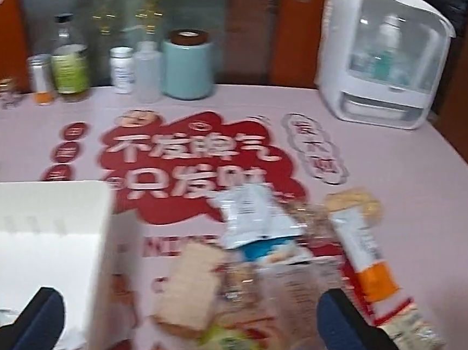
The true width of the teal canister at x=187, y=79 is 3.8 inches.
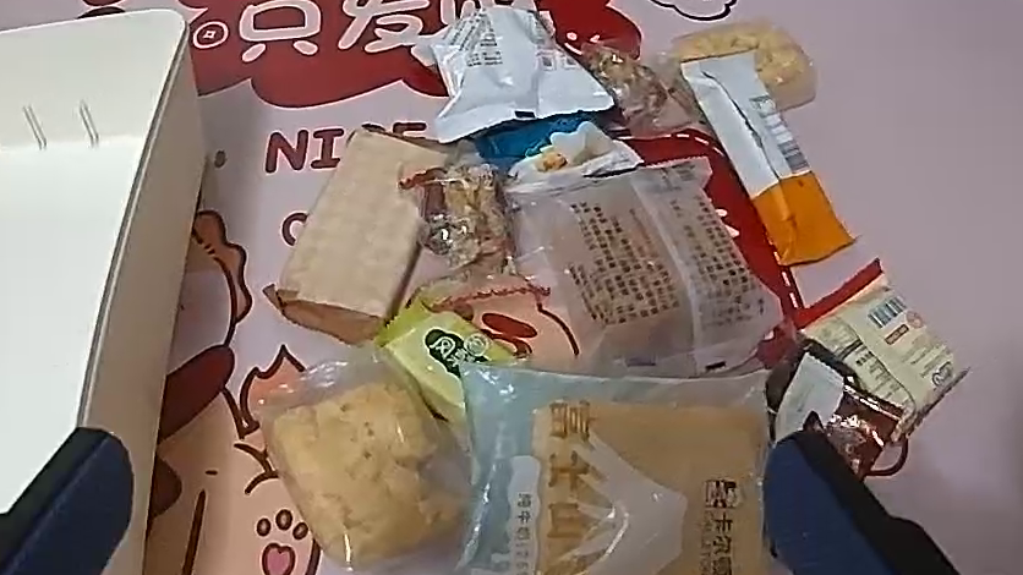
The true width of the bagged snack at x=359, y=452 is 2.4 inches.
